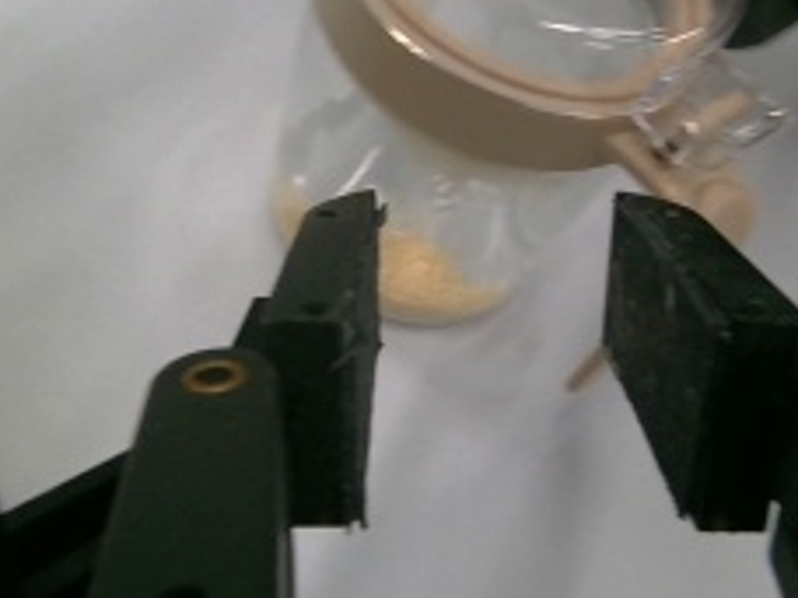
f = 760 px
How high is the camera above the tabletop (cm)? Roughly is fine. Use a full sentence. The lens's height over the tabletop is 18 cm.
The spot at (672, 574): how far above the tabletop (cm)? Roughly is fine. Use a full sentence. Relative to the tabletop, the height of the spot at (672, 574) is 0 cm.
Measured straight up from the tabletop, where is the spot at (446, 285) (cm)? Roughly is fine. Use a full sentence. Relative to the tabletop, the height of the spot at (446, 285) is 2 cm.
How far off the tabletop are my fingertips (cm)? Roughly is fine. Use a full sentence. The fingertips are 9 cm off the tabletop.
